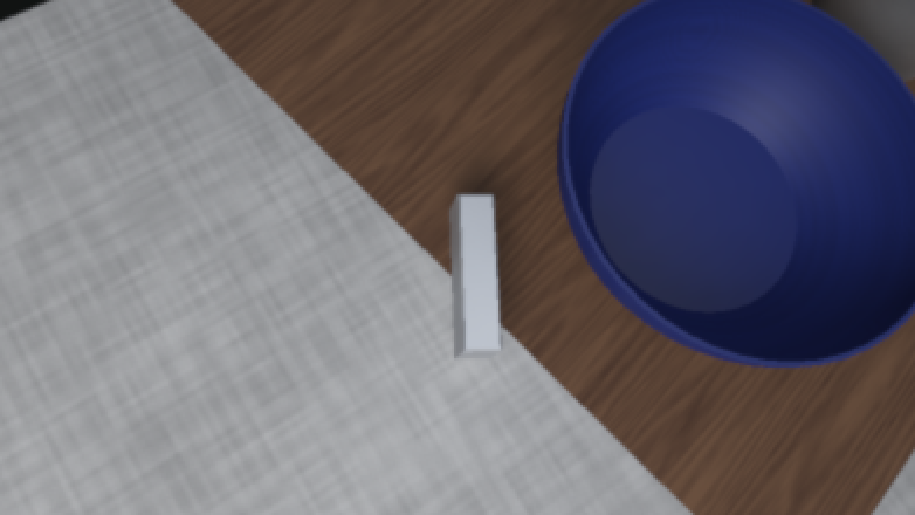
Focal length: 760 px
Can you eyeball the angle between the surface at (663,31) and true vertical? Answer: 22°.
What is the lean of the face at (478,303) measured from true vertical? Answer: 90°.
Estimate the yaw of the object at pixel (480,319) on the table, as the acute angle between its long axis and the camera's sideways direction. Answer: 88°.
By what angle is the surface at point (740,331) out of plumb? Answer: 37°.
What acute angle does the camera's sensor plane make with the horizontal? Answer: 17°.
